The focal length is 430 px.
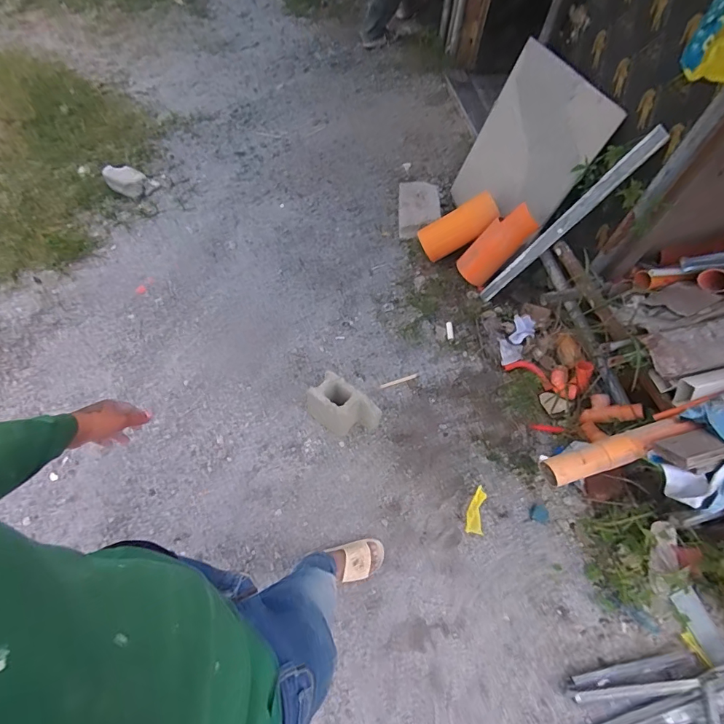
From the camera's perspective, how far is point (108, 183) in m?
2.185

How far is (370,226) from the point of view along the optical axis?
2134 mm

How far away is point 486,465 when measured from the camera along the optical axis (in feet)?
5.209

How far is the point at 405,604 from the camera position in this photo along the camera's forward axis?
1.359 meters

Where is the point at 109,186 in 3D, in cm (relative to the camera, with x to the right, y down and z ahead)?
(-129.4, -90.2, 218.2)

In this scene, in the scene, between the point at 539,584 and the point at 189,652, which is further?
the point at 539,584

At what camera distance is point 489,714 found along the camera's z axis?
1.235 meters

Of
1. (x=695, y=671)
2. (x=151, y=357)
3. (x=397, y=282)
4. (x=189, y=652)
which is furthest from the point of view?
(x=397, y=282)

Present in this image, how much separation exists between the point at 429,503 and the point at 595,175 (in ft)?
4.204

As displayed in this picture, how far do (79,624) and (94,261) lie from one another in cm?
215.7

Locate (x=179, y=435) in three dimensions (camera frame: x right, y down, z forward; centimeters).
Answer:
(-68.3, 27.4, 159.3)

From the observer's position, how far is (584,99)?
149.2cm

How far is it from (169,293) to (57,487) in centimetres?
87.8

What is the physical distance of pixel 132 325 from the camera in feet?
5.955

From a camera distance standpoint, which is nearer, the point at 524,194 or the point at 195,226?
the point at 524,194

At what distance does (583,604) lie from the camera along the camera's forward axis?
1.387 m

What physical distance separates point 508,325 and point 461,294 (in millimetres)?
260

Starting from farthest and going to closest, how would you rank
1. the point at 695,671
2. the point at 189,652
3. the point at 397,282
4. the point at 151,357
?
the point at 397,282 → the point at 151,357 → the point at 695,671 → the point at 189,652

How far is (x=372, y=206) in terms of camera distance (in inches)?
86.81

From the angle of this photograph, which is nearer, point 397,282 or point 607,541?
point 607,541

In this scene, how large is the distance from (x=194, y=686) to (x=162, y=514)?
129.3 centimetres

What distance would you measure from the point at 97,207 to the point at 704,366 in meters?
2.662

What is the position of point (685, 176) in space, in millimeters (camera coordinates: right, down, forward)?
(973, -558, 1281)
